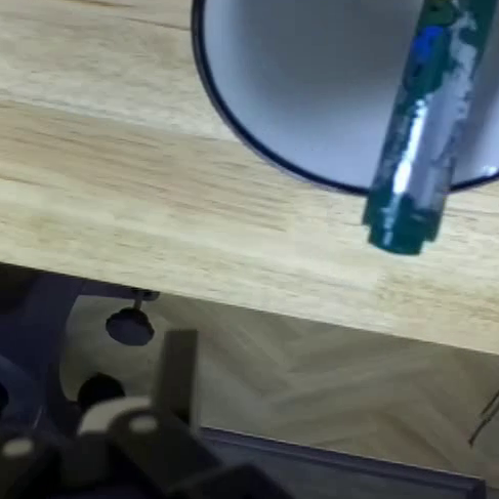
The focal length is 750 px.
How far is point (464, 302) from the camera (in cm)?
38.0
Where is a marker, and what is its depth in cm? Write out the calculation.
Location: (431, 106)
Edges: (406, 64), (474, 83)
Span in the image = √((474 − 406)² + (83 − 64)²) = 71 px
Real span ≈ 1.7 cm
Distance from the camera = focal length × real span / span in the image = 750 × 1.7 / 71 = 18.0 cm
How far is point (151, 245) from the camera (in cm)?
38.2
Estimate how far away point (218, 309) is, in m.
1.619
